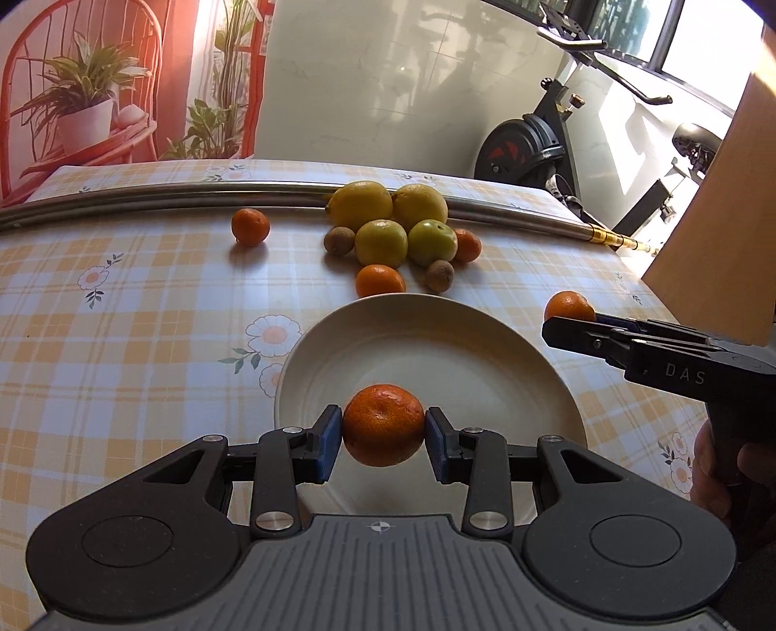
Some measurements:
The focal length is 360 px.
(1) How far should the yellow fruit at (362, 202) move left/right, up/down and forward/back, in the camera's frame, to reach where the small brown fruit at (338, 241) is?
Solution: Left: 20 millimeters, down: 41 millimeters, back: 12 millimeters.
(2) In terms of width, is the small brown fruit at (338, 241) larger than 11 millimeters?
Solution: Yes.
